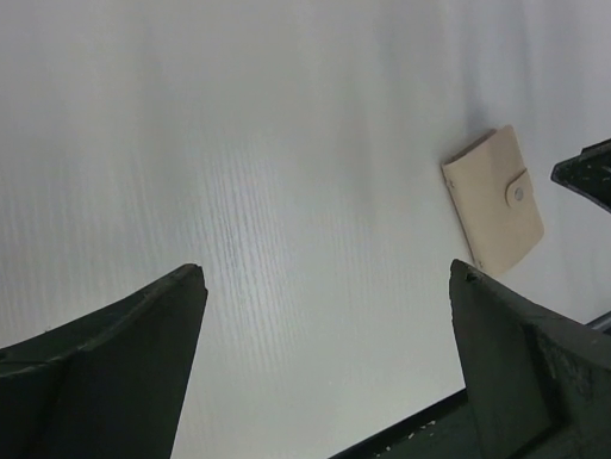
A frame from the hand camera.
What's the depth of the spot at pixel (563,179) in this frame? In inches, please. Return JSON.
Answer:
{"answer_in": 11.9}
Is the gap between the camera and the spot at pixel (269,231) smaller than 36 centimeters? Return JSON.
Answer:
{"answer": true}
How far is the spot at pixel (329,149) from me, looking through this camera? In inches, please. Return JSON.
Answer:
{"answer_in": 11.7}
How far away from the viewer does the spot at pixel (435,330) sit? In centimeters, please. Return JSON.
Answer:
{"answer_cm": 35.8}
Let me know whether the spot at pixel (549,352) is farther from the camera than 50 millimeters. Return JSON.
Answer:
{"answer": true}
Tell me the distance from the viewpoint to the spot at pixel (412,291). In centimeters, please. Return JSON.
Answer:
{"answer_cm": 34.4}
